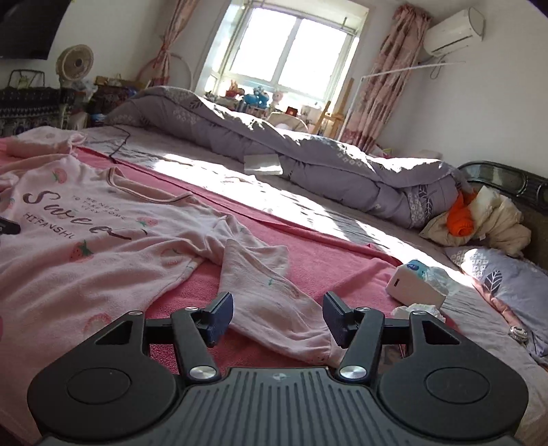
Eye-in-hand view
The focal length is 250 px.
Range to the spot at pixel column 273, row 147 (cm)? 101.8cm.
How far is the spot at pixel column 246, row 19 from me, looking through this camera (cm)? I'd say 240.0cm.
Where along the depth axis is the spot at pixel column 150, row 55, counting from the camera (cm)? Close to 202.6cm.
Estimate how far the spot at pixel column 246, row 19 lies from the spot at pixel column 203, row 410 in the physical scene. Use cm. I'd say 369.8cm.
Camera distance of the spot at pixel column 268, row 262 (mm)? 331mm.
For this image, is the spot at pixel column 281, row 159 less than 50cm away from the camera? No.
